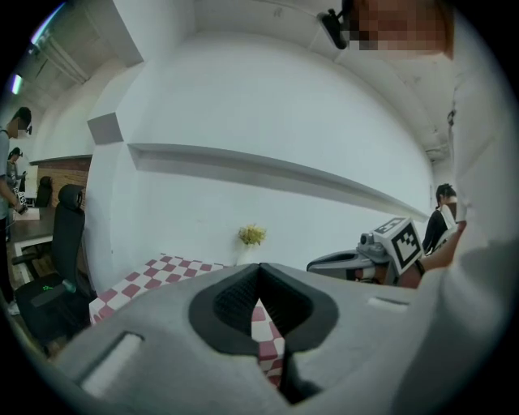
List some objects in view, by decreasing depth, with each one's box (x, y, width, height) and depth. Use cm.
white vase: [236, 244, 17, 22]; 72.1 cm
yellow flower bouquet: [238, 225, 28, 21]; 70.3 cm

